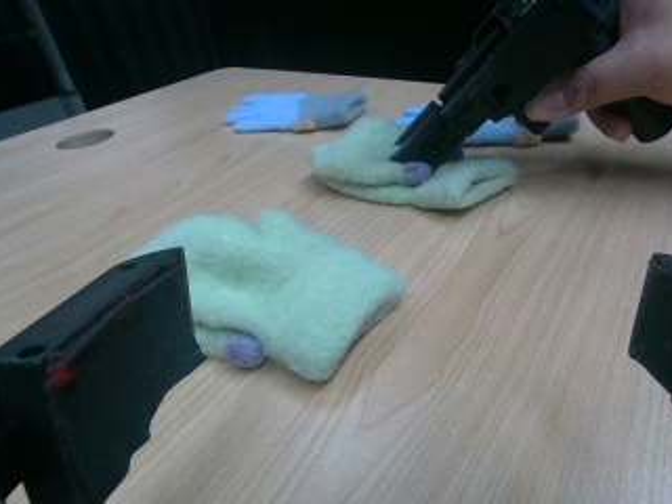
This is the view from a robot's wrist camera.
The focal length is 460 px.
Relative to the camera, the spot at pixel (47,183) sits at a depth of 14.0 in.
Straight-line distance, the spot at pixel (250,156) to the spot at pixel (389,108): 5.6 in.
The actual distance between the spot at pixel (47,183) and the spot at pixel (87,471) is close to 13.9 in.
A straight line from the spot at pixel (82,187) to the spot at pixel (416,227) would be 9.7 in long.
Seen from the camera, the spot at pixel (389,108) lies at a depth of 16.3 in.
